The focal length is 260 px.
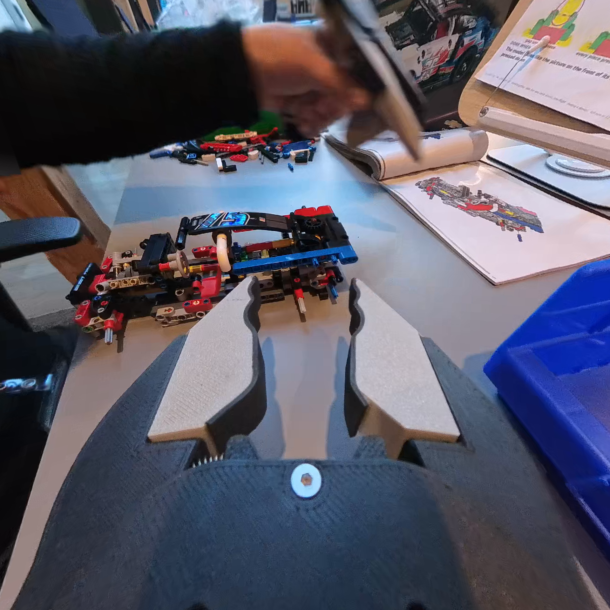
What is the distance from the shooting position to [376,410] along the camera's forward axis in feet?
0.221

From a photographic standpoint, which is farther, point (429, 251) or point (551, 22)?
point (551, 22)

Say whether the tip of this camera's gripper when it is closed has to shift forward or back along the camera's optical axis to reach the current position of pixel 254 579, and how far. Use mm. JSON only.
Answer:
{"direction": "back", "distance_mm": 114}

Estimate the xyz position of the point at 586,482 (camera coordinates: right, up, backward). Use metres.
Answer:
(0.122, -0.077, -0.111)

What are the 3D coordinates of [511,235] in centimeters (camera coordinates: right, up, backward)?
(23.7, 7.9, -29.4)

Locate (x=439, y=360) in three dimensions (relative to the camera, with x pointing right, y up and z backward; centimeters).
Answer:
(4.4, -1.8, -8.3)

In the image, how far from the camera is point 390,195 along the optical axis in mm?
376

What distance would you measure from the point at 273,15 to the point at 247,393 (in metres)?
3.659

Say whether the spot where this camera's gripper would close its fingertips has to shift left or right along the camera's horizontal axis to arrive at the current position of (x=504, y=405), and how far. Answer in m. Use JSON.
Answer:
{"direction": "right", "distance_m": 0.135}

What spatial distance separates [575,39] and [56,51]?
0.563 meters

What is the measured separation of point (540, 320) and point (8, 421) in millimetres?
389

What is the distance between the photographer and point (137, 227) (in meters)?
0.345

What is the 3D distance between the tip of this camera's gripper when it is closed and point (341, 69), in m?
0.198

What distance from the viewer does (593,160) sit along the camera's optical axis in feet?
0.970

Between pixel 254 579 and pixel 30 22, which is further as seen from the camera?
pixel 30 22

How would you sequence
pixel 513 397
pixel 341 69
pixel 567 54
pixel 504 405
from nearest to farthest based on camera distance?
pixel 513 397 → pixel 504 405 → pixel 341 69 → pixel 567 54

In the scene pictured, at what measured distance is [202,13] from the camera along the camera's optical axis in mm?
676

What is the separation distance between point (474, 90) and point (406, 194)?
22.2 centimetres

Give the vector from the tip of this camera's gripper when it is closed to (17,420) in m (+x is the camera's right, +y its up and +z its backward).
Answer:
(-0.247, -0.114, -0.068)

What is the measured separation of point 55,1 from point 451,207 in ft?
4.709

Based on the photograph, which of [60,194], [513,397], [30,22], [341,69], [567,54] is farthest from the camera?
[30,22]

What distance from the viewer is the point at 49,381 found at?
0.252 meters

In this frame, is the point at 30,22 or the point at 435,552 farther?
the point at 30,22

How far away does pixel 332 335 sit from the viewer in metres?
0.215

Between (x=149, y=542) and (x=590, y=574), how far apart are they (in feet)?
0.647

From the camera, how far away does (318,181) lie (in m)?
0.419

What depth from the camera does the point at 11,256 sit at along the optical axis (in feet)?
1.123
